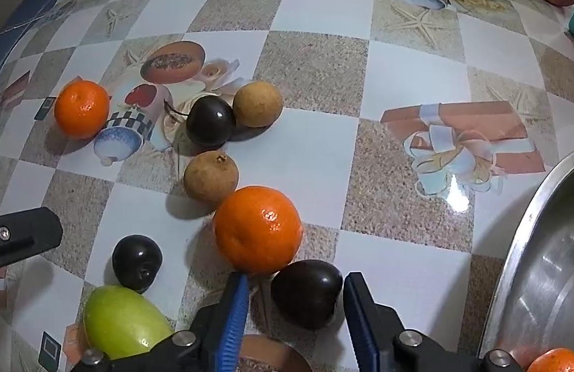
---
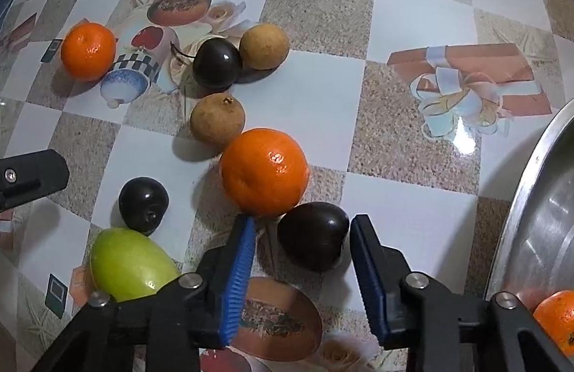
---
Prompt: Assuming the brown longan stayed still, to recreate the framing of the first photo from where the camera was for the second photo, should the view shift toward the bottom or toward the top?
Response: Toward the top

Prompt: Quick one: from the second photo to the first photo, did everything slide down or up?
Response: Down

